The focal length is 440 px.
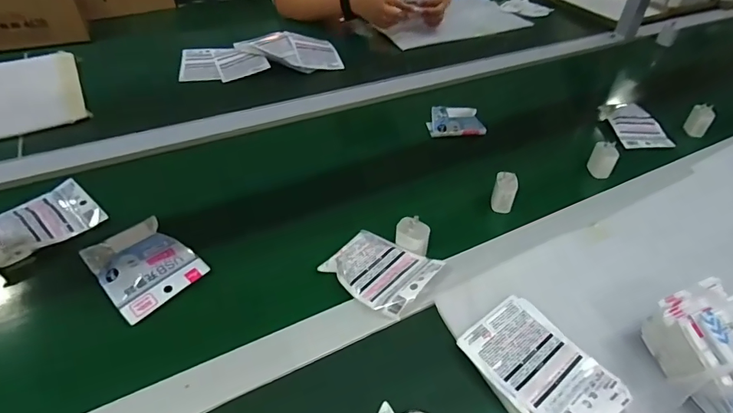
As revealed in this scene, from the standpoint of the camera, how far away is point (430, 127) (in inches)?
30.99

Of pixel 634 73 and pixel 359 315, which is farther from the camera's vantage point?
pixel 634 73

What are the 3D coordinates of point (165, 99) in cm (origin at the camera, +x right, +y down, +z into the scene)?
(-37.0, -19.9, 85.4)

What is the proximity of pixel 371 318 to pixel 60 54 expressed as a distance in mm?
844

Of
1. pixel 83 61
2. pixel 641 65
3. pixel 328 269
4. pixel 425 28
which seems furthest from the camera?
pixel 641 65

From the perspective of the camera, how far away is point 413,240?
1.832 feet

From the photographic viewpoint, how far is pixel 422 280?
1.660ft

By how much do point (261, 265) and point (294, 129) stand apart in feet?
1.118

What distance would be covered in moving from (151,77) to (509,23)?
85.3cm

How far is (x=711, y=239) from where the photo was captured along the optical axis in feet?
1.959

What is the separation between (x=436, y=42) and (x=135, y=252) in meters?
0.812

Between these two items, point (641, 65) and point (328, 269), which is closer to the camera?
point (328, 269)

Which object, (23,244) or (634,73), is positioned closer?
(23,244)

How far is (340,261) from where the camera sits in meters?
0.546

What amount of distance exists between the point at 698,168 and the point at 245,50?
874 millimetres

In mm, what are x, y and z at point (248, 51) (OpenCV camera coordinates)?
(-241, -320, 929)

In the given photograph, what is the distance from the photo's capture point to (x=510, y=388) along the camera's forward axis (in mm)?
429

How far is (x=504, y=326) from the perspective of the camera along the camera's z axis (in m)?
0.480

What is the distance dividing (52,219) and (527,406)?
0.618m

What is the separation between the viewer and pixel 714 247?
0.591 m

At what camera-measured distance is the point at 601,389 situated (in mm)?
421

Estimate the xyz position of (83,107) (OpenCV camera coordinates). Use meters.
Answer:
(-0.482, -0.169, 0.800)

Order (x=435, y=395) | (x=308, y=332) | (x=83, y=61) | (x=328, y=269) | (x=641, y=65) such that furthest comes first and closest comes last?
1. (x=641, y=65)
2. (x=83, y=61)
3. (x=328, y=269)
4. (x=308, y=332)
5. (x=435, y=395)
